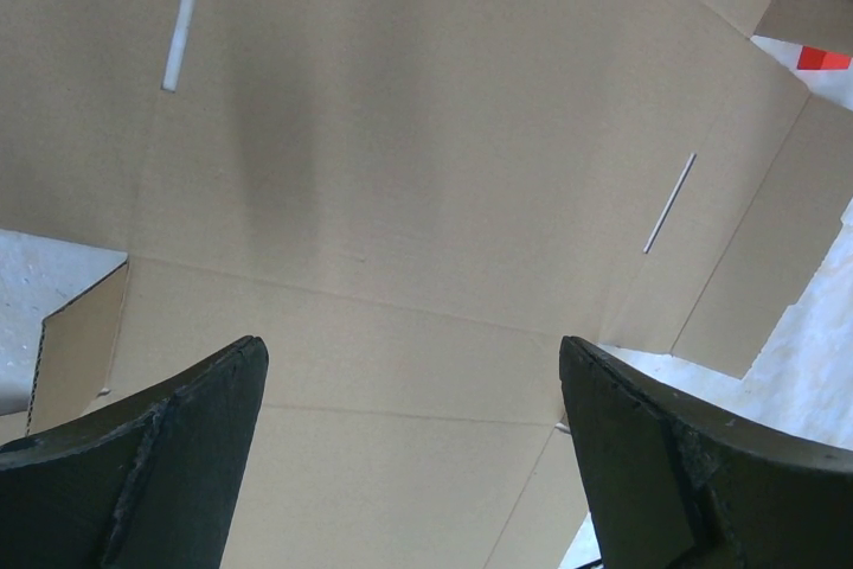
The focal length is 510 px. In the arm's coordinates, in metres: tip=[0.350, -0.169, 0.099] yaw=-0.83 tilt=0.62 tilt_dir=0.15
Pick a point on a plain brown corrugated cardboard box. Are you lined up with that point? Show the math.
Plain brown corrugated cardboard box: pixel (386, 189)
Going straight down, the gripper lands at: (339, 263)
Error right in the picture ≈ 0.022 m
Error up in the picture ≈ 0.031 m
Picture right, in the arm's axes = (cos(yaw), sin(yaw)) = (cos(-0.83), sin(-0.83)) = (0.675, -0.738)
Picture up, in the arm's axes = (-sin(yaw), cos(yaw)) = (0.738, 0.675)
Move = error right × picture right + error up × picture up = 0.022 × (0.675, -0.738) + 0.031 × (0.738, 0.675) = (0.038, 0.005) m
New position = tip + move = (0.350, -0.169) + (0.038, 0.005) = (0.388, -0.164) m
Length of the move = √(0.038² + 0.005²) = 0.038 m
Lined up (within 0.02 m)? 0.038 ≥ 0.02, so no
